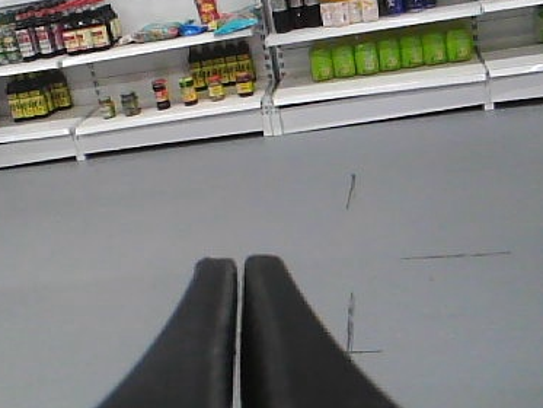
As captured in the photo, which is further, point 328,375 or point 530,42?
point 530,42

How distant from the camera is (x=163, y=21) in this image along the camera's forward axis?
340.1 centimetres

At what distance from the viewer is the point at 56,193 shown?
2953 mm

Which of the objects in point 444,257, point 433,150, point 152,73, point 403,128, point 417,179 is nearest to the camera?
point 444,257

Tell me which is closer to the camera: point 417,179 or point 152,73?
point 417,179

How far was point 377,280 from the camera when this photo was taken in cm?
193.8

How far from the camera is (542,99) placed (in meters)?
2.99

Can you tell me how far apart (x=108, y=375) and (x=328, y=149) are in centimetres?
143.2

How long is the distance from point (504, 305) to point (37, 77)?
2561 millimetres

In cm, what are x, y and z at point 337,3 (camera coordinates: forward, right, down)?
(294.4, 27.2, -83.1)

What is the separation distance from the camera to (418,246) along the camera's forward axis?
6.780 ft

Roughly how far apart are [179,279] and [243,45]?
152.7 cm

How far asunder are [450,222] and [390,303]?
1.482 ft

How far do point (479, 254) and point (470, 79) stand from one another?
117.9 cm

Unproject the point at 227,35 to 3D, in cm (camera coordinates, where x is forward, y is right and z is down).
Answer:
(305.1, -18.8, -72.5)

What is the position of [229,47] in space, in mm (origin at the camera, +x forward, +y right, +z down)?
(3334, -199, -736)

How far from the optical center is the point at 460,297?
1808 millimetres

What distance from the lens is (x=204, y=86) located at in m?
3.31

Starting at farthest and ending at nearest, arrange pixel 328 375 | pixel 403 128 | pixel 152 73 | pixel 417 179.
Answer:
pixel 152 73 > pixel 403 128 > pixel 417 179 > pixel 328 375

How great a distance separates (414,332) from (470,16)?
1873 mm

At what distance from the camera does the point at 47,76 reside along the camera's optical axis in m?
3.49

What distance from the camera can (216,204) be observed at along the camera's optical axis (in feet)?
8.43

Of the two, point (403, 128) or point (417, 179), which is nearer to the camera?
point (417, 179)
